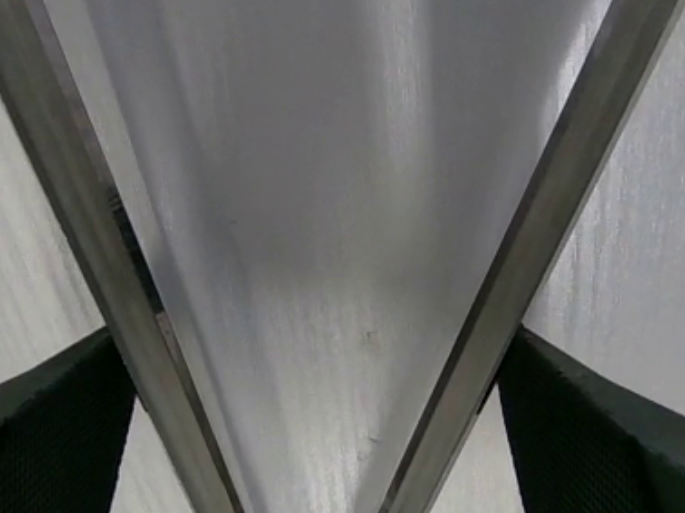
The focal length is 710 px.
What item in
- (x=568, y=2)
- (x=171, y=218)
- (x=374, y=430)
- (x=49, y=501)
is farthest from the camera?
(x=374, y=430)

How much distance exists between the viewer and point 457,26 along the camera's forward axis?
12.2cm

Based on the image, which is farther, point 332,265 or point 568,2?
point 332,265

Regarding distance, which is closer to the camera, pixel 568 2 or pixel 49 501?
pixel 49 501

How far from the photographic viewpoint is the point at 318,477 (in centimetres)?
17.2

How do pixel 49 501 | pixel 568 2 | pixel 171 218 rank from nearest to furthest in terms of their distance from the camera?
pixel 49 501
pixel 568 2
pixel 171 218

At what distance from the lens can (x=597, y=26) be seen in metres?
0.12

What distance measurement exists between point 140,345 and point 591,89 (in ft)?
0.33

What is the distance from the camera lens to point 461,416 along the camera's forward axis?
6.39 inches

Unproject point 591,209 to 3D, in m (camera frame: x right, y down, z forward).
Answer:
(0.048, -0.009, 0.138)

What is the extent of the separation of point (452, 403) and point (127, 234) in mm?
80

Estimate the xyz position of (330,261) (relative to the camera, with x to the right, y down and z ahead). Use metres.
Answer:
(-0.002, 0.001, 0.144)

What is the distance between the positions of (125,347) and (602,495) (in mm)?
88

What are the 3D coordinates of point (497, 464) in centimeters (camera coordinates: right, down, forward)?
(3.7, 4.9, 16.9)

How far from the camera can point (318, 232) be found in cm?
14.1

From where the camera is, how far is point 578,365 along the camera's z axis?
0.12m

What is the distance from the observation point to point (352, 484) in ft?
0.57

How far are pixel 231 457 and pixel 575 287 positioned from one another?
0.09m

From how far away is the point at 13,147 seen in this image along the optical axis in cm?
13.3

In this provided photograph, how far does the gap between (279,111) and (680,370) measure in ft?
0.34

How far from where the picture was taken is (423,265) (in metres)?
0.14
